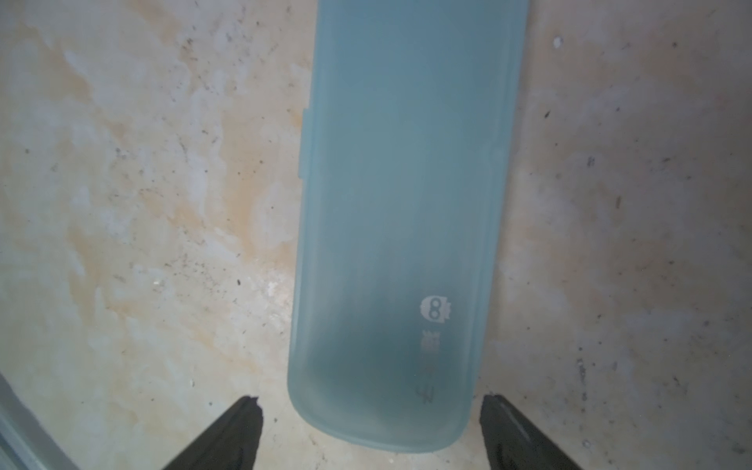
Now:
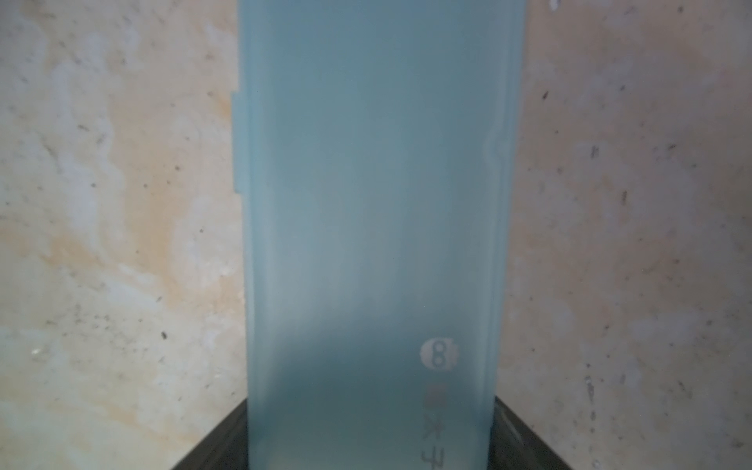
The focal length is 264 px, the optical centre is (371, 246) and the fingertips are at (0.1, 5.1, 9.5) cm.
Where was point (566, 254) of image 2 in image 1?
[562, 248]
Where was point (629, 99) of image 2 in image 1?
[625, 118]
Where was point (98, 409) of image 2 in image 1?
[189, 332]
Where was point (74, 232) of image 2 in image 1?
[190, 203]
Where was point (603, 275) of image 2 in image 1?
[596, 269]
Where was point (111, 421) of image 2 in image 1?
[196, 342]
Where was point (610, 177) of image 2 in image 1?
[605, 184]
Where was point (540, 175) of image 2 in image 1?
[540, 179]
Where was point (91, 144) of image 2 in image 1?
[208, 143]
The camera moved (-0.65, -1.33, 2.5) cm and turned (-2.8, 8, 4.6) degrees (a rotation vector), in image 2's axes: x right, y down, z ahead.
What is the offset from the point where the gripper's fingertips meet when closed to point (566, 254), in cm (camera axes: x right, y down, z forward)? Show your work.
In image 1: (562, 248)
Lens distortion: small
Corrected for the turn = (562, 248) rotated by (2.8, -8, -4.6) degrees = (510, 223)
Disparity in x = 510 − 566 = -56 px
Pixels from centre = 510 − 371 = 139 px
Depth = (focal length × move right − pixels from centre × move ahead) ÷ disparity = (264 × (-0.65) − 139 × 2.5) ÷ (-56) = (-171.6 − 347.5) ÷ (-56) = -519.1 ÷ (-56) = 9.3 cm
Right of the camera = (x − centre x) × depth ÷ focal length = (566 − 371) × 9.3 ÷ 264 = 6.9 cm
Down from the camera = (y − centre y) × depth ÷ focal length = (254 − 246) × 9.3 ÷ 264 = 0.3 cm
From the fingertips = (right, down, depth) − fingertips = (6.9, 0.3, 9.3) − (0.1, 5.1, 9.5) = (6.8, -4.8, -0.2) cm
If I closed now, would that point be between the fingertips? no
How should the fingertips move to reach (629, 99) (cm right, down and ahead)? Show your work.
In image 1: (625, 118)
Lens distortion: small
Corrected for the turn = (625, 118) rotated by (2.8, -8, -4.6) degrees = (557, 100)
Disparity in x = 557 − 629 = -72 px
Pixels from centre = 557 − 371 = 186 px
Depth = (focal length × move right − pixels from centre × move ahead) ÷ disparity = (264 × (-0.65) − 186 × 2.5) ÷ (-72) = (-171.6 − 465) ÷ (-72) = -636.6 ÷ (-72) = 8.8 cm
Right of the camera ≈ 8.7 cm
Down from the camera ≈ -4.6 cm
From the fingertips = (right, down, depth) − fingertips = (8.7, -4.6, 8.8) − (0.1, 5.1, 9.5) = (8.6, -9.7, -0.7) cm
If I closed now, would that point be between the fingertips? no
